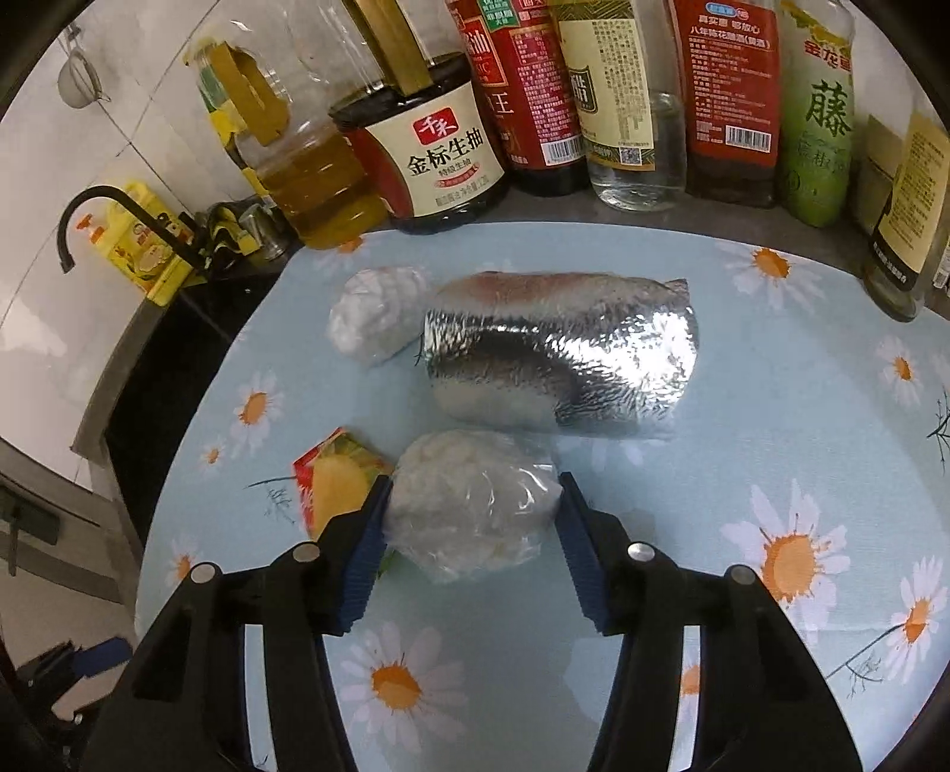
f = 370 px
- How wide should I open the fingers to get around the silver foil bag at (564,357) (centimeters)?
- 4.9 cm.
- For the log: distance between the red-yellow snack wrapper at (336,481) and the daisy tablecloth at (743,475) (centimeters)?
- 16.2 cm.
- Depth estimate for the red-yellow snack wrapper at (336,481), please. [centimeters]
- 14.2 cm.
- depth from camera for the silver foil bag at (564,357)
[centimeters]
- 9.6 cm.
